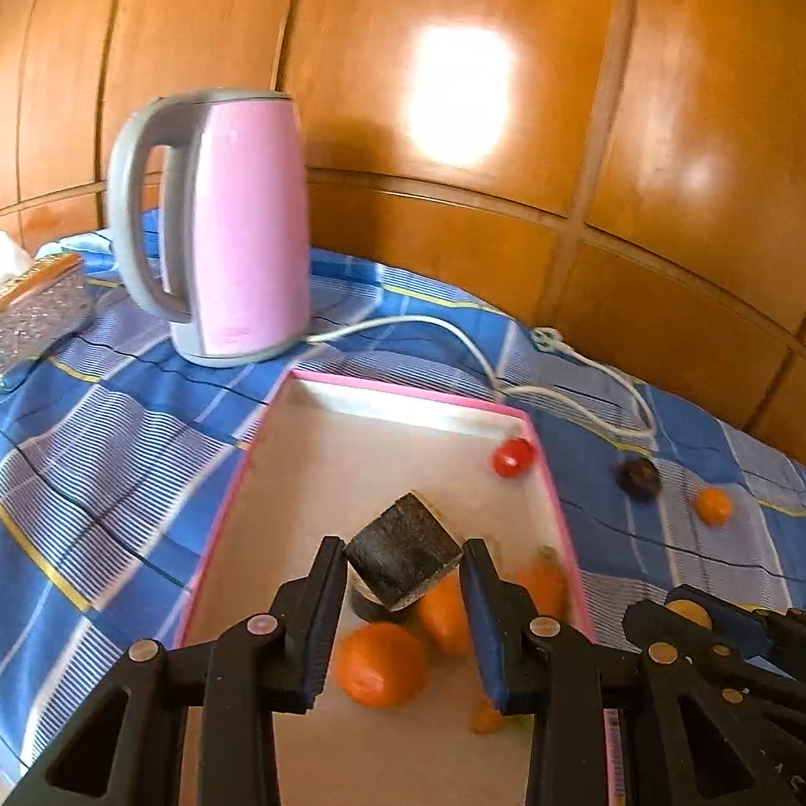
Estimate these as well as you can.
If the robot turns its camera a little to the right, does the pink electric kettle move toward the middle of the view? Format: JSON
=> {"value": "no"}
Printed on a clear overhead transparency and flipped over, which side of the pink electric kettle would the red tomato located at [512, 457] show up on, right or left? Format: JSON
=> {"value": "left"}
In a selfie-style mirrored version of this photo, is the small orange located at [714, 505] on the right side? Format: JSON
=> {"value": "no"}
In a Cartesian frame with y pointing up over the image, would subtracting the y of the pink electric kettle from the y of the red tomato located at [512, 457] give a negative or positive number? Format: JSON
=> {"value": "negative"}
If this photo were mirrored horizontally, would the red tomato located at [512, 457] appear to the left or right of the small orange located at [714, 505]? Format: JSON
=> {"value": "right"}
